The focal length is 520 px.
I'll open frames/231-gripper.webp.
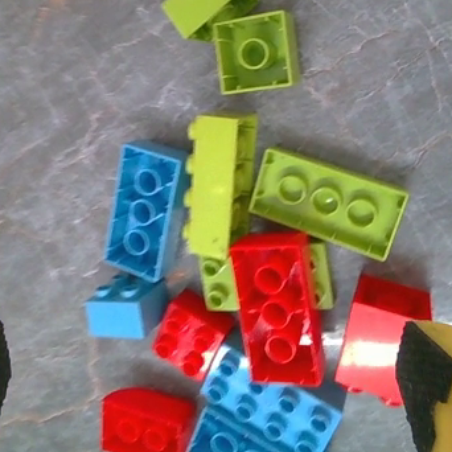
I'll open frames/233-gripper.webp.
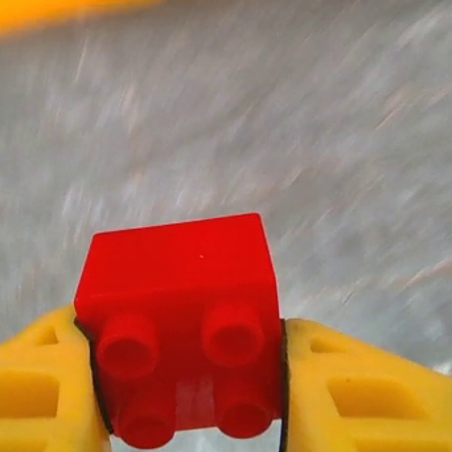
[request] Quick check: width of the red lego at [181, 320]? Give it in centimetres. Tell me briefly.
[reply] roughly 3.1 centimeters
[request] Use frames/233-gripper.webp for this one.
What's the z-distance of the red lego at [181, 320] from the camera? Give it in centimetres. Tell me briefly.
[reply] The red lego at [181, 320] sits about 8.2 centimeters away.
